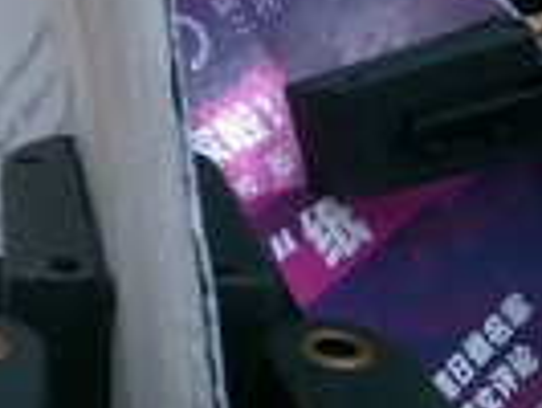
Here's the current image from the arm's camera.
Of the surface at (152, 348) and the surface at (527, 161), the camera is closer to the surface at (152, 348).
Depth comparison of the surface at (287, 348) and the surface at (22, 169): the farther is the surface at (22, 169).
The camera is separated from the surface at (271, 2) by 186 millimetres.
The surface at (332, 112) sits 163 millimetres from the camera.
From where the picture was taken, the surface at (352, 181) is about 170 millimetres away.
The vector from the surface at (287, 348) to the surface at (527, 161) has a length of 114 millimetres.
